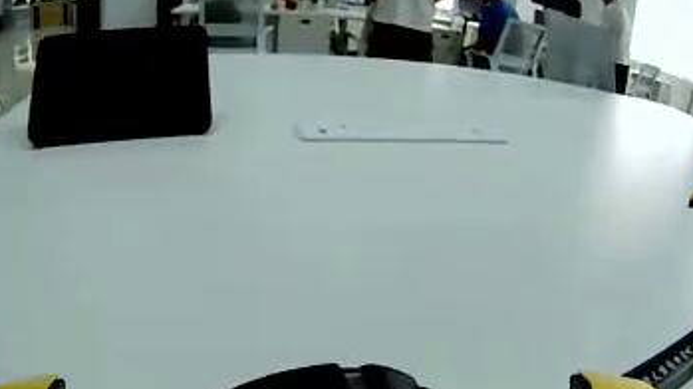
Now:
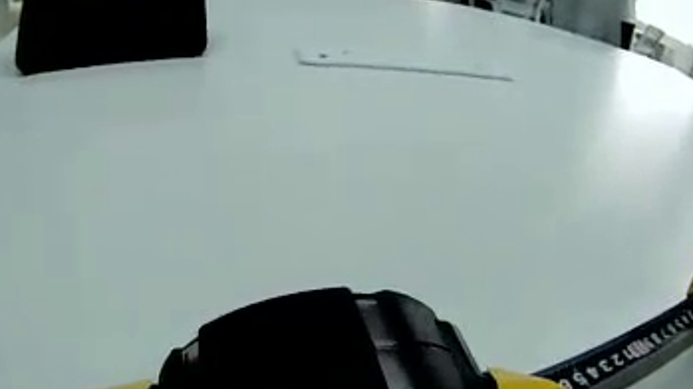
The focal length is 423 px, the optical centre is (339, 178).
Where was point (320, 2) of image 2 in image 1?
[321, 73]
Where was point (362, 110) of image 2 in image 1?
[363, 184]
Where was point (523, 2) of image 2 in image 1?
[519, 55]
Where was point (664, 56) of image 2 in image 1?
[660, 94]
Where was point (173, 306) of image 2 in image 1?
[183, 376]
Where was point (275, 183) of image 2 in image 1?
[280, 261]
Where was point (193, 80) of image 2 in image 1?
[199, 157]
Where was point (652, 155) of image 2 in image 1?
[649, 203]
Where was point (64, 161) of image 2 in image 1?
[79, 238]
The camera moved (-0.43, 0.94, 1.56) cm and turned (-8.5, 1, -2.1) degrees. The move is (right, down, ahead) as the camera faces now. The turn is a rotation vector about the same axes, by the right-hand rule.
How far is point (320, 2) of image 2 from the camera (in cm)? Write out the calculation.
Match in image 1: (321, 73)
Lens distortion: too large to triangulate
Depth by eye ~ 77.3 cm
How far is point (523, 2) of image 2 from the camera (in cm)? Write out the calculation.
Match in image 1: (519, 55)
Lens distortion: too large to triangulate
Depth by eye ~ 241.7 cm
